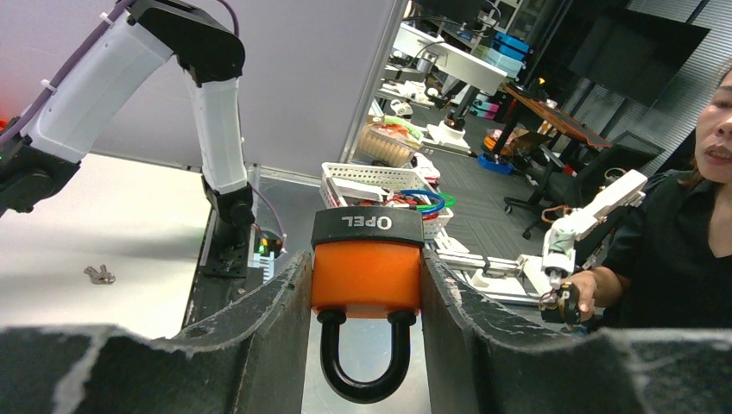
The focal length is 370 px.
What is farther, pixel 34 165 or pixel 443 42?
pixel 443 42

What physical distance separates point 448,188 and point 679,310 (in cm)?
259.4

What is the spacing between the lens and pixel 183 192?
790 mm

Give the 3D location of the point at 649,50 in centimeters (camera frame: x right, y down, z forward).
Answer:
(272.4, -154.9, 361.6)

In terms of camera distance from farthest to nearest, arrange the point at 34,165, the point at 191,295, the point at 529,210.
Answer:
the point at 529,210 > the point at 191,295 > the point at 34,165

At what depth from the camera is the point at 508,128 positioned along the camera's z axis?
13.488 feet

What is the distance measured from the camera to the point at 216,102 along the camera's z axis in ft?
1.646

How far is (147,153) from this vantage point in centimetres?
89.6

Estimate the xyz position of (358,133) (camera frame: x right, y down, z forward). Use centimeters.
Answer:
(-3.5, -19.5, 96.9)

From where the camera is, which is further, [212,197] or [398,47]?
[398,47]

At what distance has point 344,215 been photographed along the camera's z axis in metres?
0.150

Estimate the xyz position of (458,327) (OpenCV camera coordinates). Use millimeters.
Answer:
(18, 25, 79)

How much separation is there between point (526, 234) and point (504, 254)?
18.52 inches

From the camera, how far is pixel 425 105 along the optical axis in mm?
1560

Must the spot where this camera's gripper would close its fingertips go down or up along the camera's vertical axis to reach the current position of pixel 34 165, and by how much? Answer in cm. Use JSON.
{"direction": "up", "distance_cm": 6.6}

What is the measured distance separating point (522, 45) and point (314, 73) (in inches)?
173.22

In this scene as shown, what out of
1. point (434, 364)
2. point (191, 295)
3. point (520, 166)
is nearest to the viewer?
point (434, 364)

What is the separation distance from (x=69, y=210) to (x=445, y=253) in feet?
2.500

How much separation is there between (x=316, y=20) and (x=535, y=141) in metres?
3.837

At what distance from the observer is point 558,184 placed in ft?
9.549

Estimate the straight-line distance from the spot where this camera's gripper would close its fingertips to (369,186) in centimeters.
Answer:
84.5

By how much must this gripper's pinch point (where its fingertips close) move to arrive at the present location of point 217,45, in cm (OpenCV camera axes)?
(-18.4, -21.5, 29.6)

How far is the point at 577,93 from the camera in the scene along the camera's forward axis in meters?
4.350

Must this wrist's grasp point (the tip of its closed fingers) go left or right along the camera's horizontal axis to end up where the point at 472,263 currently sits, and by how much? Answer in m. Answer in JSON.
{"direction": "right", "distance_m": 0.247}

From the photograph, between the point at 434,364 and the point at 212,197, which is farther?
the point at 212,197

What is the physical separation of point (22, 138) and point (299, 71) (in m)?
0.561

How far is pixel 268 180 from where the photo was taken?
93.6 cm
